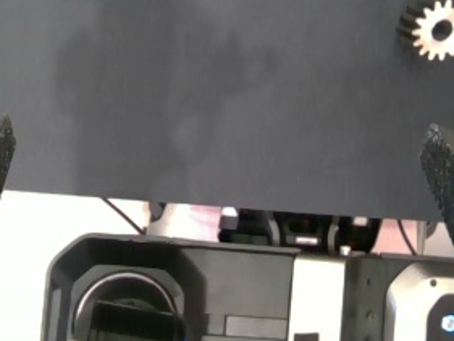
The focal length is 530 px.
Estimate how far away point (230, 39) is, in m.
0.39
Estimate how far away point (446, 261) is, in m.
0.54
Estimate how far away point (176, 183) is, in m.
0.43
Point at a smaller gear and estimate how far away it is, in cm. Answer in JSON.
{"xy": [435, 21], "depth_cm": 36.3}
